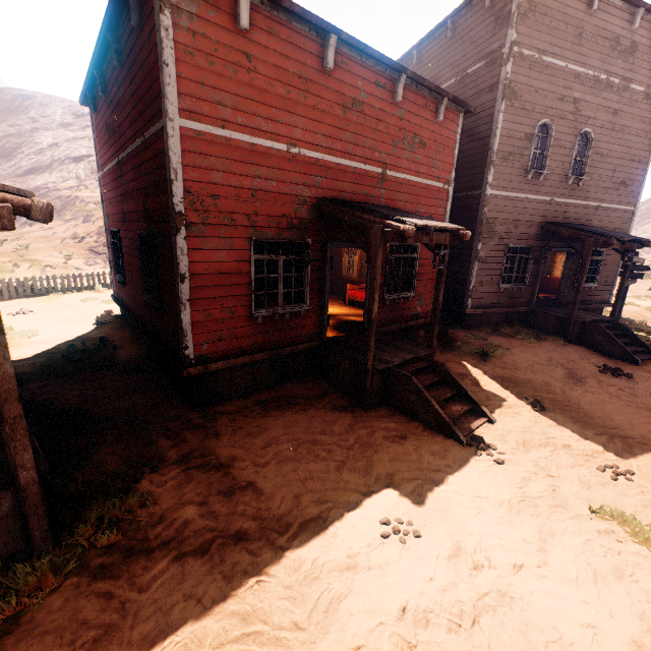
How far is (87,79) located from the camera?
8.48 meters

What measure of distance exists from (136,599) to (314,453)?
2748mm

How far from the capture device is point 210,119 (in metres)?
5.24

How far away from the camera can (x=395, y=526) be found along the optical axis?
3924mm

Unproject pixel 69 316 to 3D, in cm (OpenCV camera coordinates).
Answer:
(-941, -32, 1197)

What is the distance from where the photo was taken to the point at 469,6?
433 inches

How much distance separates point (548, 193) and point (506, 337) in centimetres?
544

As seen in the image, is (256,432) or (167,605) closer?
(167,605)

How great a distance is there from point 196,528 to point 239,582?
2.95ft

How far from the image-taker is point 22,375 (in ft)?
23.4

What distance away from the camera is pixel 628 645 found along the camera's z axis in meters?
2.91

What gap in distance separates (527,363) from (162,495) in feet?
29.9

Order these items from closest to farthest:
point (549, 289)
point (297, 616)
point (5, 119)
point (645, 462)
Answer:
1. point (297, 616)
2. point (645, 462)
3. point (549, 289)
4. point (5, 119)

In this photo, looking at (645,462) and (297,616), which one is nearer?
(297,616)

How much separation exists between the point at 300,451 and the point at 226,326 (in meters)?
2.70

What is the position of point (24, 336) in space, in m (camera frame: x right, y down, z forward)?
(-8.96, 0.32, 9.70)

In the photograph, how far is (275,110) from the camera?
5.88 metres

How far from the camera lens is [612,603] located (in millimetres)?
3232

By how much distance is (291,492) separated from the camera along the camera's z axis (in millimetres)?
4426

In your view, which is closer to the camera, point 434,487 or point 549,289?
point 434,487

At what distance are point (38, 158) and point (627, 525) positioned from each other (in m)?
59.6

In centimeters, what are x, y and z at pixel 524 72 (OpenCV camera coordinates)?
(616, -783, 1008)

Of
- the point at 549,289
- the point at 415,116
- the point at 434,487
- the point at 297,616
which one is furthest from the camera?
the point at 549,289
